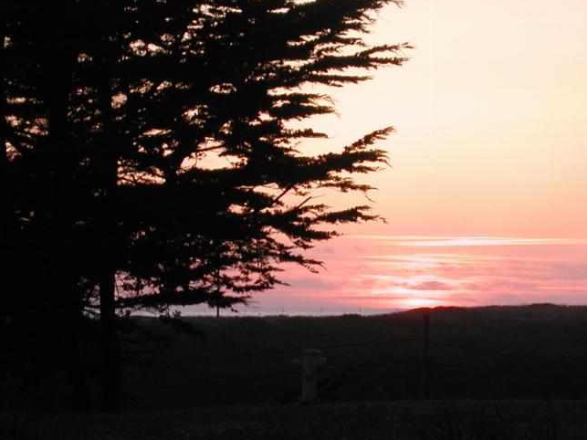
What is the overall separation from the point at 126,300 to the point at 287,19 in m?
5.82

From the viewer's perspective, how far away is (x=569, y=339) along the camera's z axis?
35.7 metres

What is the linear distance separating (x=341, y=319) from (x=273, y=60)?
2246 centimetres

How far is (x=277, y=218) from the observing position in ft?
64.2

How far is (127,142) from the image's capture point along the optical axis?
18245mm

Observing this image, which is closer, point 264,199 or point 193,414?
point 193,414

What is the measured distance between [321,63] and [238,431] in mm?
9407

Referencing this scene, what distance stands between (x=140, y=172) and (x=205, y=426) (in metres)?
7.53

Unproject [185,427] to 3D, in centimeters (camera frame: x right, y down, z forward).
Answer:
(-126, 244, 1288)

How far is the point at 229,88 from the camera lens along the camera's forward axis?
1924 centimetres

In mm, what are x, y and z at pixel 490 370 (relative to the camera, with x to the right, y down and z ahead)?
(5147, 3920, 28490)

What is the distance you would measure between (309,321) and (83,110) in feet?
73.0

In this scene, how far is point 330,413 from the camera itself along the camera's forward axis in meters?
13.8

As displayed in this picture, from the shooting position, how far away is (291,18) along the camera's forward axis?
1955 centimetres

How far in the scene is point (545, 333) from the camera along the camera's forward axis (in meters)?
36.7

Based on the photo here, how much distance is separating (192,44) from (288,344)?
1723cm

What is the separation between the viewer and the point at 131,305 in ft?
65.3

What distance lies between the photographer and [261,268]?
20.8m

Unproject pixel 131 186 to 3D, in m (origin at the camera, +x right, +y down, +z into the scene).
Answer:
(-2.72, -0.56, 18.49)
